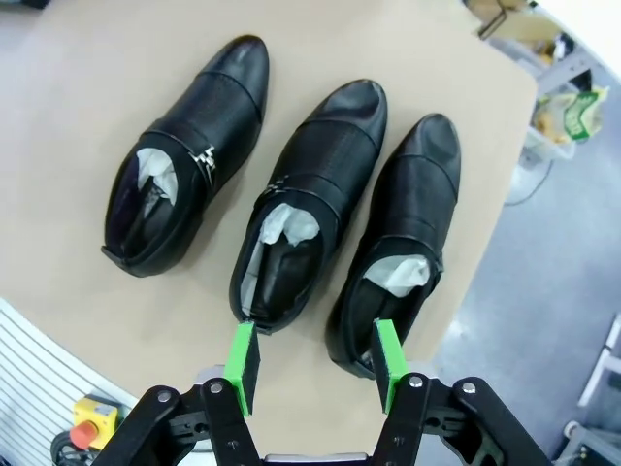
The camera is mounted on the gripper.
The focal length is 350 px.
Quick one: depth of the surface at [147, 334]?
It's about 0.364 metres away.

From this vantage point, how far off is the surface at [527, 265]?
Estimated at 1.301 metres.

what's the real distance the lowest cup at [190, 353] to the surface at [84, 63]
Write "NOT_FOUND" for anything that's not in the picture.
NOT_FOUND

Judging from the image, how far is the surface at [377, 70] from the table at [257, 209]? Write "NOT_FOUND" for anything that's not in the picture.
That's roughly 0.221 metres.

